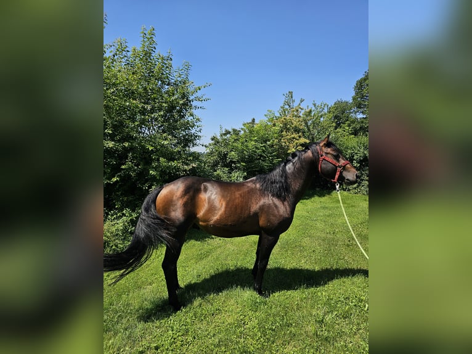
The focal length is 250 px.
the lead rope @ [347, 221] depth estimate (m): 3.0
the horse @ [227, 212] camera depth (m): 2.8
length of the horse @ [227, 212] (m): 3.0
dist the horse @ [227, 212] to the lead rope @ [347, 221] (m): 1.5
